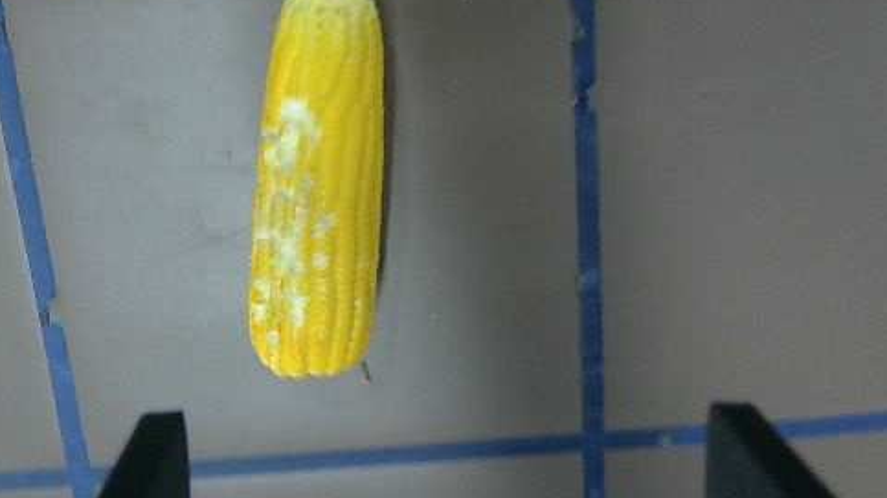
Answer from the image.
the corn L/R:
left
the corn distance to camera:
12.6 inches
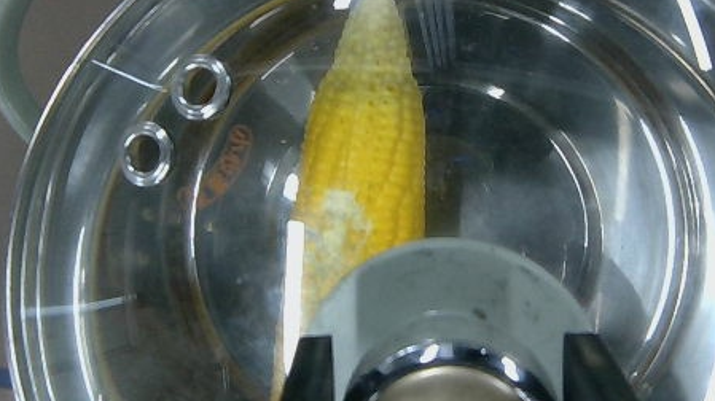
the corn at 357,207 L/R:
left
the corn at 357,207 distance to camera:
9.4 inches
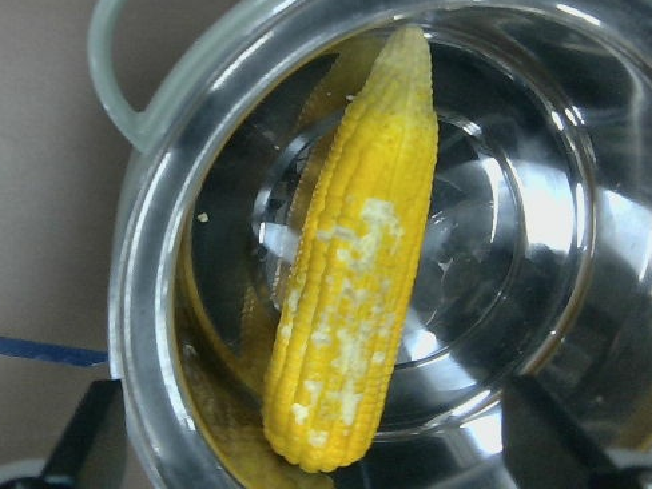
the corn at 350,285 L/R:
right
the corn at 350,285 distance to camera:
9.2 inches
